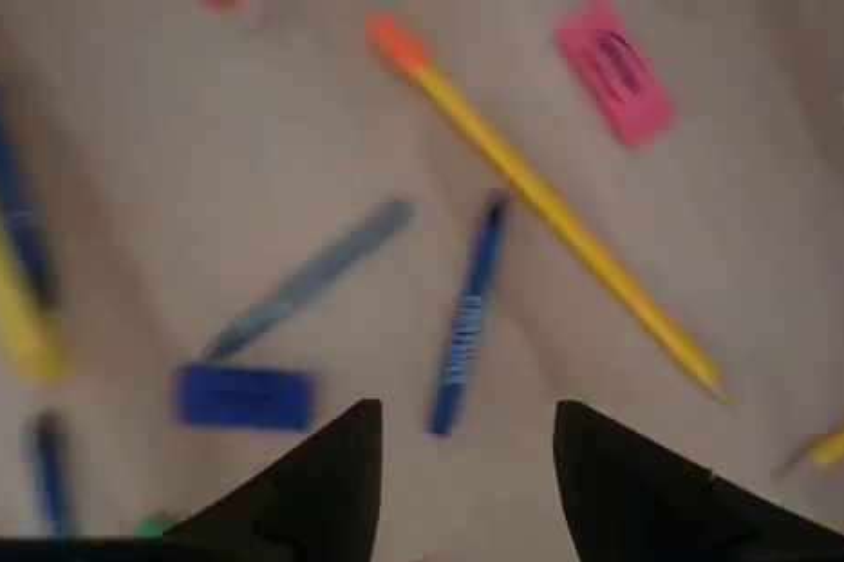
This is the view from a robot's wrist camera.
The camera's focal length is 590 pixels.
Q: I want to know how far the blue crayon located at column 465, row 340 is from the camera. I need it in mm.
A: About 204 mm.
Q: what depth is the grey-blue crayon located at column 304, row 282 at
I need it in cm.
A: It's 20.6 cm away.
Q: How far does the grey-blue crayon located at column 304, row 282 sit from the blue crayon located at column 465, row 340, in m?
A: Roughly 0.060 m in a straight line.
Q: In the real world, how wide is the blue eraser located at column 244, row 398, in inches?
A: About 0.8 in across.
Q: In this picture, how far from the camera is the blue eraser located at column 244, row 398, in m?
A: Roughly 0.205 m from the viewpoint.
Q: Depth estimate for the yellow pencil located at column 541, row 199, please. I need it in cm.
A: About 20.4 cm from the camera.
